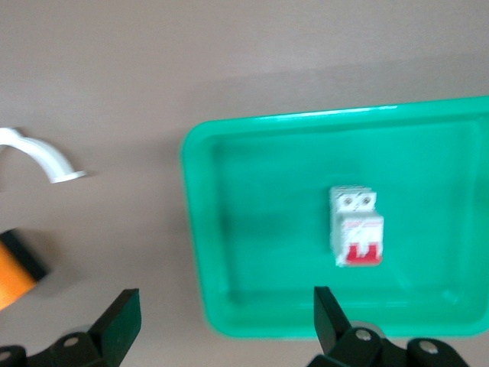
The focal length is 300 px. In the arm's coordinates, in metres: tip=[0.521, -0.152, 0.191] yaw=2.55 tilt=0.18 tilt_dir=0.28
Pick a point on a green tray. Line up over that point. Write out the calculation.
Green tray: at (260, 175)
Where the gripper would land: (253, 196)
Error right in the image ≈ 0.008 m
Error up in the image ≈ 0.026 m
Image right, in the arm's axes = (cos(yaw), sin(yaw)) = (cos(2.55), sin(2.55)) = (-0.830, 0.558)
Image up, in the arm's axes = (-sin(yaw), cos(yaw)) = (-0.558, -0.830)
Move = error right * image right + error up * image up = 0.008 * (-0.830, 0.558) + 0.026 * (-0.558, -0.830) = (-0.021, -0.017) m
Target = tip + move = (0.521, -0.152) + (-0.021, -0.017) = (0.500, -0.169) m
Distance to move = sqrt((-0.021)^2 + (-0.017)^2) = 0.027 m
Lined up before the move (within 0.02 m)? 0.027 >= 0.02, so no
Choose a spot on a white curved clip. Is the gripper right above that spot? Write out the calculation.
White curved clip: at (58, 170)
Where the gripper would land: (253, 196)
Error right in the image ≈ -0.223 m
Error up in the image ≈ 0.032 m
Image right, in the arm's axes = (cos(yaw), sin(yaw)) = (cos(2.55), sin(2.55)) = (-0.830, 0.558)
Image up, in the arm's axes = (-sin(yaw), cos(yaw)) = (-0.558, -0.830)
Move = error right * image right + error up * image up = -0.223 * (-0.830, 0.558) + 0.032 * (-0.558, -0.830) = (0.167, -0.151) m
Target = tip + move = (0.521, -0.152) + (0.167, -0.151) = (0.688, -0.303) m
Distance to move = sqrt(0.167^2 + (-0.151)^2) = 0.225 m
Lined up (within 0.02 m)? 0.225 >= 0.02, so no
